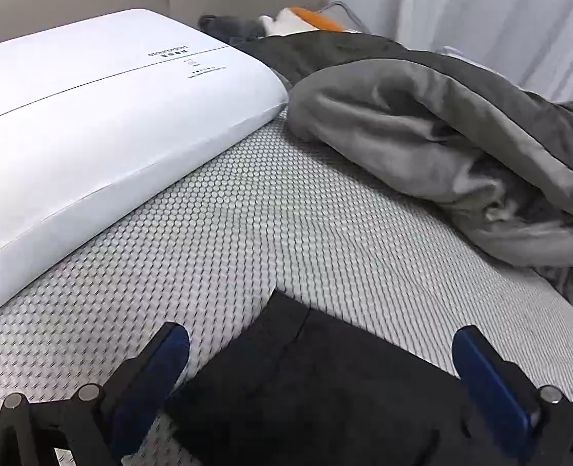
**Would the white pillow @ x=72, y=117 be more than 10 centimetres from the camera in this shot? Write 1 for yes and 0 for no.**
1

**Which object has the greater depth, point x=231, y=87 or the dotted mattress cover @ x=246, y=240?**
point x=231, y=87

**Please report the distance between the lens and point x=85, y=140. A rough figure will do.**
25 centimetres

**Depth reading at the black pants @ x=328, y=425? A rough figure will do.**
22 centimetres

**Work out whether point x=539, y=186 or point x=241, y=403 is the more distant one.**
point x=539, y=186

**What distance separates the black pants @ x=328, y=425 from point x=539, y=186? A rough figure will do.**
39 centimetres

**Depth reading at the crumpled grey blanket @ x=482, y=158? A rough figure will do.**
37 centimetres

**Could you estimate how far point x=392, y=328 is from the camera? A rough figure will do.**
31 centimetres

